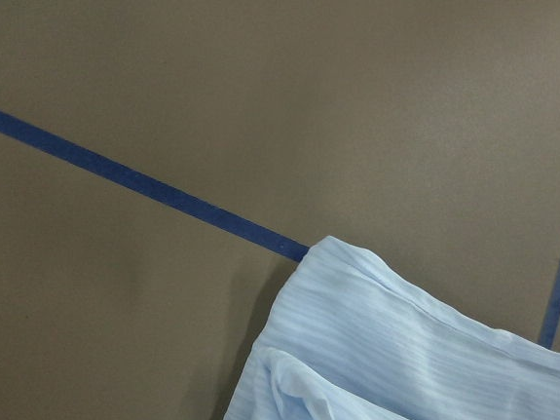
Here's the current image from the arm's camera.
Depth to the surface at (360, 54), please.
26.7 centimeters
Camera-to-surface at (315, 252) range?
23.2 centimeters
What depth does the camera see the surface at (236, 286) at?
23.7 centimeters
